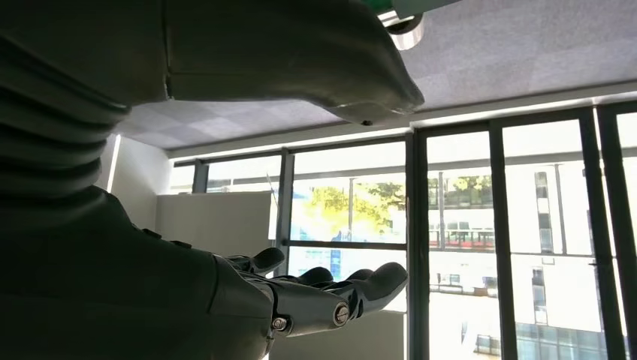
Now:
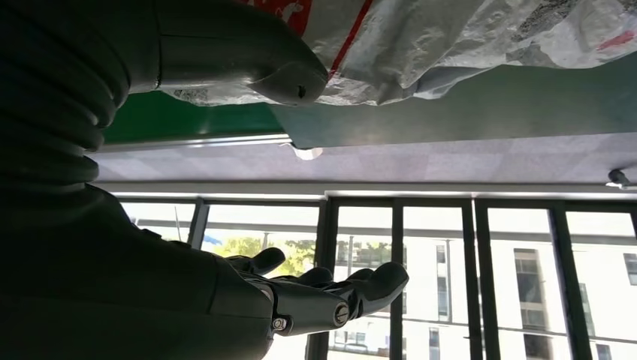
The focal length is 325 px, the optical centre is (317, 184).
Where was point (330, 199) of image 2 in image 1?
[417, 131]
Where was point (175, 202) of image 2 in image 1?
[263, 155]
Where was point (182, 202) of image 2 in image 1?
[269, 155]
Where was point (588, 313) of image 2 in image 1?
out of view
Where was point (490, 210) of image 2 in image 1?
[620, 117]
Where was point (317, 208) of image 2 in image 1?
[403, 144]
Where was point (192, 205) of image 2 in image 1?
[279, 157]
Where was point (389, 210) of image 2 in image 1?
[485, 135]
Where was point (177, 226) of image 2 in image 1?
[269, 181]
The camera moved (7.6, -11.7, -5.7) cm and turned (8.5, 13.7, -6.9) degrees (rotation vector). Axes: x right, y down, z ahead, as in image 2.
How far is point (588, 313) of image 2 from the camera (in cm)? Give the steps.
Same point in image 1: out of view, so can't triangulate
Depth: about 271.1 cm
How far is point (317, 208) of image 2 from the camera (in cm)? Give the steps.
Same point in image 1: (403, 144)
Lens distortion: small
Without the rotation = (403, 144) rotated by (-8.5, -13.7, 6.9) degrees = (324, 199)
Disparity in y = 199 - 208 = -9 px, too small to triangulate
Depth: about 332.6 cm
